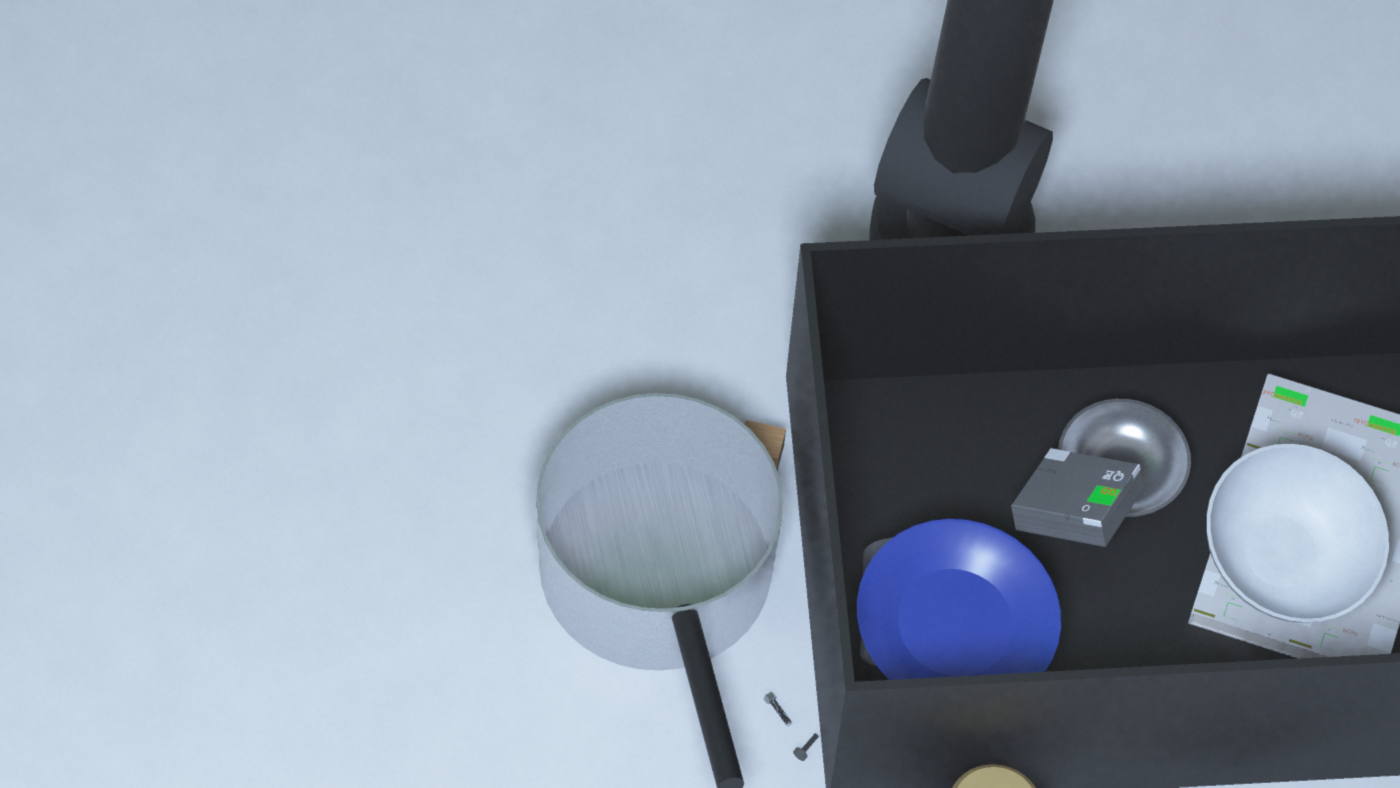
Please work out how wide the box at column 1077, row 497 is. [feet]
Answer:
0.3
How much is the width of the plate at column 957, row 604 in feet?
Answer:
0.5
